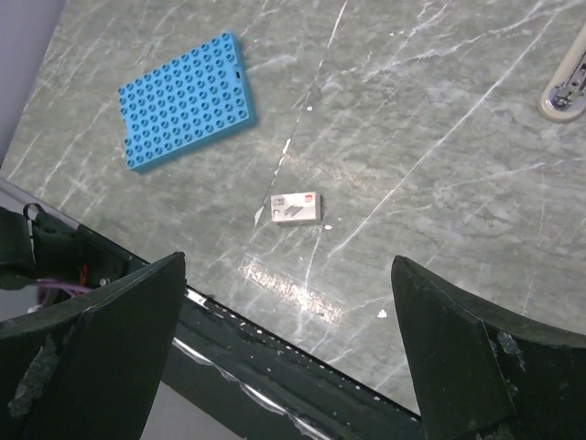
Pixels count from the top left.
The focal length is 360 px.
Input: Estimate the distance between the camera and the surface at <70, 20>. Answer in a sentence.
Output: The surface at <70, 20> lies at roughly 60.3 centimetres from the camera.
Input: Estimate the distance between the camera and the small white tag at pixel <295, 209>. Answer in a sentence.
Output: The small white tag at pixel <295, 209> lies at roughly 39.6 centimetres from the camera.
Input: Estimate the distance between the camera and the blue studded plate at pixel <189, 97>. Answer in a sentence.
Output: The blue studded plate at pixel <189, 97> lies at roughly 46.4 centimetres from the camera.
Input: Estimate the distance between the camera and the surface at <535, 306>. Answer in a sentence.
Output: The surface at <535, 306> lies at roughly 32.0 centimetres from the camera.
